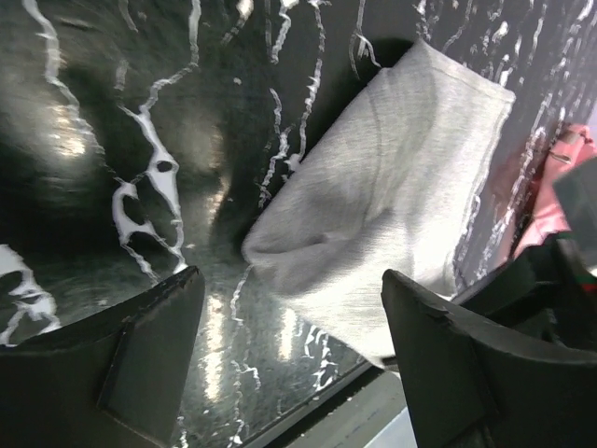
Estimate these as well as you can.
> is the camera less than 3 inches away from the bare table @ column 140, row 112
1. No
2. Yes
1
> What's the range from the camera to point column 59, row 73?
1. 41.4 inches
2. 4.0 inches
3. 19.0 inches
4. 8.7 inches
2
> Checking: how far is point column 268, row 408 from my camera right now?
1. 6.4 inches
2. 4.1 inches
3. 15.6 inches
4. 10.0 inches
4
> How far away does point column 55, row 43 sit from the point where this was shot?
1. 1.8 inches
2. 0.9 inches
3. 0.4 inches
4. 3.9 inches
4
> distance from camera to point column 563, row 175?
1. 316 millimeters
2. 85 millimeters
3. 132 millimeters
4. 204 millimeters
3
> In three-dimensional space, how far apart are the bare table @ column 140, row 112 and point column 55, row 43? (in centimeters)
2.9 centimeters
